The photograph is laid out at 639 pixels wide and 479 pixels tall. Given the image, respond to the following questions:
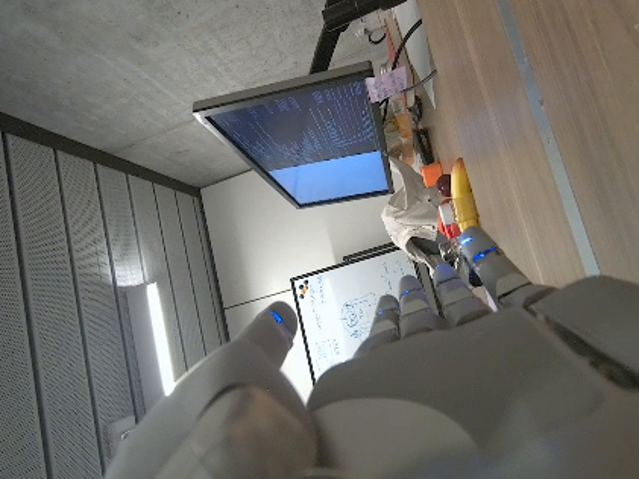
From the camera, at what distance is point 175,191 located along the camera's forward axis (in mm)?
2373

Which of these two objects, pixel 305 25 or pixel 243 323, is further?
pixel 243 323

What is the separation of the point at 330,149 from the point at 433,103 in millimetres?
261

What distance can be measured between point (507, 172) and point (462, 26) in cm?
15.1

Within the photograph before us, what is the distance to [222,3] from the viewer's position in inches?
47.97

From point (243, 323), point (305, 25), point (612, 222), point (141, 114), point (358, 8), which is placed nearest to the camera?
point (612, 222)

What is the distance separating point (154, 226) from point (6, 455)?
1173mm

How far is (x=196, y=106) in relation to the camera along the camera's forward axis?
2.318 ft

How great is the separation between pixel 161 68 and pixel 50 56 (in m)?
0.349

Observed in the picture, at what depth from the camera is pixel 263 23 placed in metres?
1.339

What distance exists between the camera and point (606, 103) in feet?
0.527

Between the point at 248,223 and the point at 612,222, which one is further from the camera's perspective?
the point at 248,223

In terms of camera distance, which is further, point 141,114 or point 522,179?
point 141,114

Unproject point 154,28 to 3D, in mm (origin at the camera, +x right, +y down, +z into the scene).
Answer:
(-578, -686, 1257)

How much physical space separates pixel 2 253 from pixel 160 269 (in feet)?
2.479

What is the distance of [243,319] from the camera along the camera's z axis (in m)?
2.456

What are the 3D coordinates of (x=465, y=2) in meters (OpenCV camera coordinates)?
(0.143, -0.212, 0.322)

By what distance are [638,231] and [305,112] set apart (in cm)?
63.0

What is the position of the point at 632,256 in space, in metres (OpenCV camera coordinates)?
(0.169, 0.009, 0.168)

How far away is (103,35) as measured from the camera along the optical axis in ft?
4.070

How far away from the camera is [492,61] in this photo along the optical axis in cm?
29.1

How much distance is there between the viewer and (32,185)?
1.538m

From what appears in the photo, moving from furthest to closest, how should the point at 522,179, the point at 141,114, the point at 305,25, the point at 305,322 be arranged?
1. the point at 305,322
2. the point at 141,114
3. the point at 305,25
4. the point at 522,179
